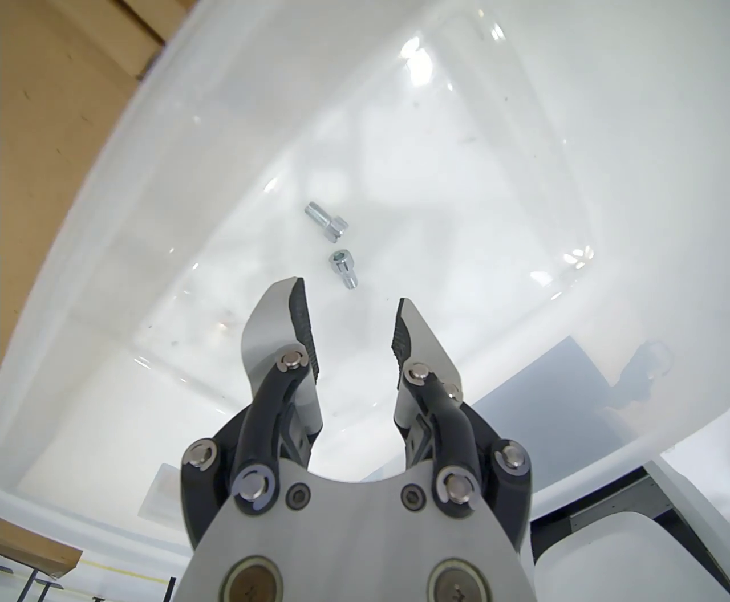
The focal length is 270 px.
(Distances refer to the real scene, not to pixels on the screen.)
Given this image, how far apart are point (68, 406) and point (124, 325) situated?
108mm

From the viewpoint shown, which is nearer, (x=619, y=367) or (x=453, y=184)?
(x=453, y=184)

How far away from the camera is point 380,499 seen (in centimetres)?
6.0

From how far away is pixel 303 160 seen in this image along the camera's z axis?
132 millimetres

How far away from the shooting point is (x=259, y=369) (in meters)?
0.10

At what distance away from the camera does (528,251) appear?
0.534 feet

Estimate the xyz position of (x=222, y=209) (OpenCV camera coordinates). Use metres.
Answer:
(-0.070, -0.051, 0.140)

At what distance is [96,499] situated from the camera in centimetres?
25.9

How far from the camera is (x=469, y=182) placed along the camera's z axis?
142 millimetres

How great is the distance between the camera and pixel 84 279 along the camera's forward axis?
5.75 inches

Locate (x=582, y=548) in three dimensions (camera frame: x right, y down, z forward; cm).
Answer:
(22.0, 23.4, 23.7)

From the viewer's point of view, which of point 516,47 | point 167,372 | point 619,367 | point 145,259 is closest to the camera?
point 516,47

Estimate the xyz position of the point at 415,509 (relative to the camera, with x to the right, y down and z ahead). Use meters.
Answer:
(0.013, 0.045, 0.059)

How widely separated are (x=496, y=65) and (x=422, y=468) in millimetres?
166

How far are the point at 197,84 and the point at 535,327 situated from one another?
24.0 cm

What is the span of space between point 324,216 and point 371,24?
8.4 cm

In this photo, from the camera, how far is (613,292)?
7.14 inches

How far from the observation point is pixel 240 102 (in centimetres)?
11.8

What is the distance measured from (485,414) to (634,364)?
0.440 ft

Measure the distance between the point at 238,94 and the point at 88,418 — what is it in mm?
262

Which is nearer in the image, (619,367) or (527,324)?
(527,324)

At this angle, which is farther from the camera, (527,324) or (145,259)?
(527,324)

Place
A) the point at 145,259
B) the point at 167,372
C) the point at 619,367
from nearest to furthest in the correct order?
the point at 145,259
the point at 167,372
the point at 619,367
